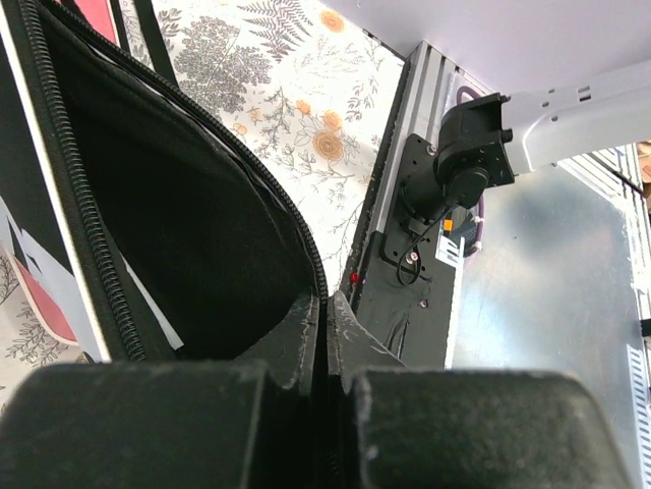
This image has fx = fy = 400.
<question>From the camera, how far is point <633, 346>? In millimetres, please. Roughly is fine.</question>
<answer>The depth is 614 millimetres.</answer>
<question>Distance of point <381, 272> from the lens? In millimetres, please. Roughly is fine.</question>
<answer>438 millimetres or so.</answer>
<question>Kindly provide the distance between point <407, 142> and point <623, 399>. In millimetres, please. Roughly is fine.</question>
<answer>Approximately 475 millimetres.</answer>
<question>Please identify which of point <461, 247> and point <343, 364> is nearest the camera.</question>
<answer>It's point <343, 364>.</answer>
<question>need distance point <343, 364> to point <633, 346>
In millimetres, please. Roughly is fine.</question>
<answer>I'd say 727 millimetres.</answer>
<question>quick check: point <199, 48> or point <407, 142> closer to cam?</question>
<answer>Point <199, 48>, by the look of it.</answer>
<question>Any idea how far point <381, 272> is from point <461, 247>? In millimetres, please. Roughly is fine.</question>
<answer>That's roughly 139 millimetres.</answer>
